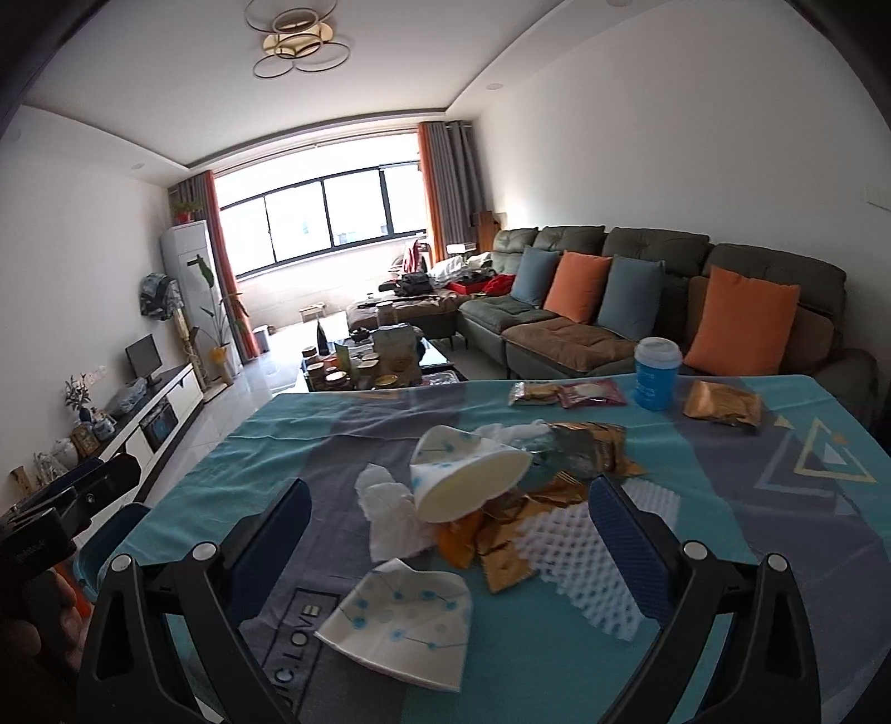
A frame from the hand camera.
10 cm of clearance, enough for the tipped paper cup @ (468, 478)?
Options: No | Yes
Yes
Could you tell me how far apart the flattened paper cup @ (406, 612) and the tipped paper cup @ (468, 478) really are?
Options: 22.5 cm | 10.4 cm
10.4 cm
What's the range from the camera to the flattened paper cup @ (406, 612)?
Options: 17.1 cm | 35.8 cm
17.1 cm
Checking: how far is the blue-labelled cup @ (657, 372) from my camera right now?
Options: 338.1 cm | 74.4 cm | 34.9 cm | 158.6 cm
34.9 cm
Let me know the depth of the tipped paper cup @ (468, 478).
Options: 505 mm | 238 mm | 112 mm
238 mm
